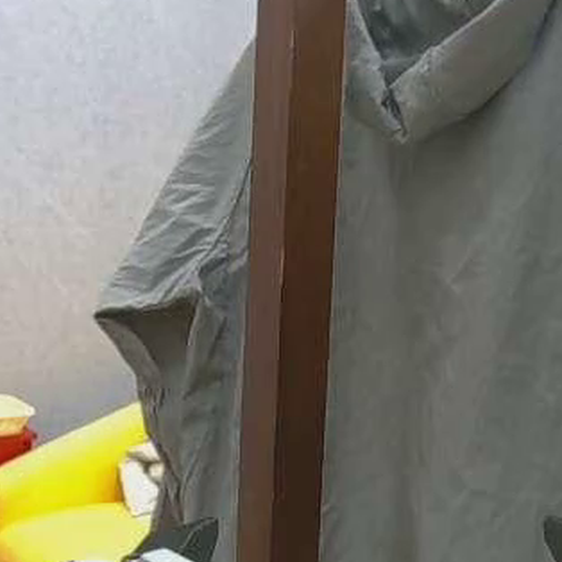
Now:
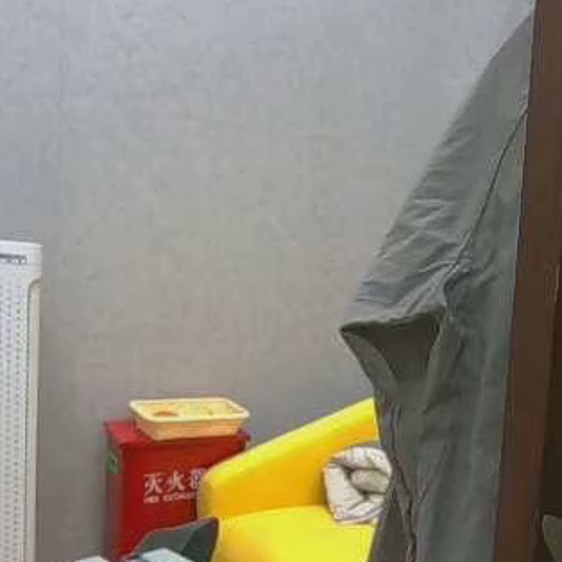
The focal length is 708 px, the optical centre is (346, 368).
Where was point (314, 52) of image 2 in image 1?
[97, 26]
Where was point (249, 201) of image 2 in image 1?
[28, 182]
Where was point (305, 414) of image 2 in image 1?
[100, 407]
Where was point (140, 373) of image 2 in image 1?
out of view
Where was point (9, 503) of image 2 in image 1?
out of view
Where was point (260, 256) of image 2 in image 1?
[43, 241]
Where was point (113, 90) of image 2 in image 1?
out of view
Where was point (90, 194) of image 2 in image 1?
out of view
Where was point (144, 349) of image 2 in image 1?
out of view
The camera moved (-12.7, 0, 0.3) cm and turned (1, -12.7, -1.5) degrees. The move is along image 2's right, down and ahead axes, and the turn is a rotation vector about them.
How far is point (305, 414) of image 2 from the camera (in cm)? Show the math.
Same point in image 1: (100, 407)
Lens distortion: small
Corrected for the turn = (100, 407) rotated by (-1, 12.7, 1.5) degrees = (265, 413)
Parallax in x = 265 - 305 = -40 px
Pixels from centre = 265 - 346 = -81 px
Depth = (focal length · move right - pixels from centre · move ahead) / parallax = (708 · (-12.7) - (-81) · 0.3) / (-40) = (-8991.6 - (-24.3)) / (-40) = -8967.3 / (-40) = 224.2 cm
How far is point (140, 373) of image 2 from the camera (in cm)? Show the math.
Same point in image 1: out of view, so can't triangulate
Estimated depth ≈ 195.4 cm
